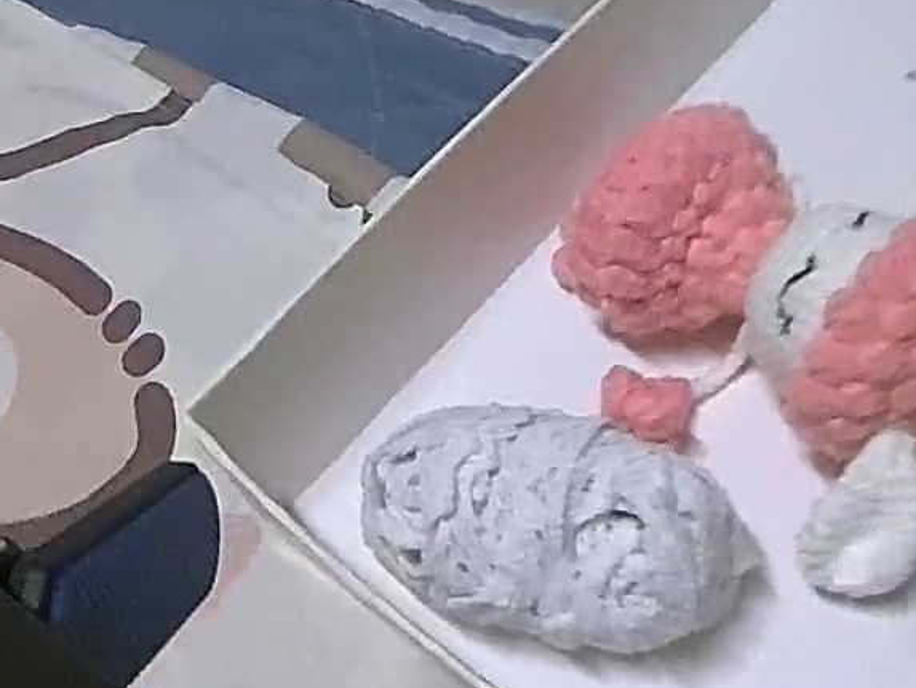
After mirroring the image left-to-right, would the pale grey crocheted toy sit to the left or right of the pink crocheted doll?
right
If this photo were rotated 180 degrees, which would then sit nearer the bottom edge, the pink crocheted doll or the pale grey crocheted toy?
the pink crocheted doll
Turning the image 90 degrees counterclockwise, in which half would the pink crocheted doll land, top or bottom?
top
